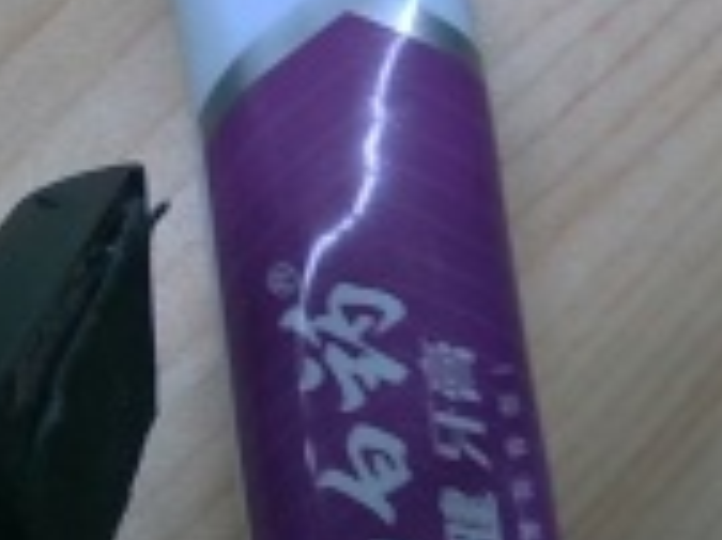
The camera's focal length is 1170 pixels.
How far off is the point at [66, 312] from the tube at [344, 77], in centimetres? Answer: 5.6 cm
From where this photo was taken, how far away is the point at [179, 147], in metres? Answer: 0.147 m
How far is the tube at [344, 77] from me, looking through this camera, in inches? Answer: 5.0 in
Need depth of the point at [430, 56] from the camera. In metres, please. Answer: 0.129 m
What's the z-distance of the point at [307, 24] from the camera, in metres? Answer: 0.128 m
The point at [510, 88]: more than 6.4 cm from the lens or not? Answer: yes
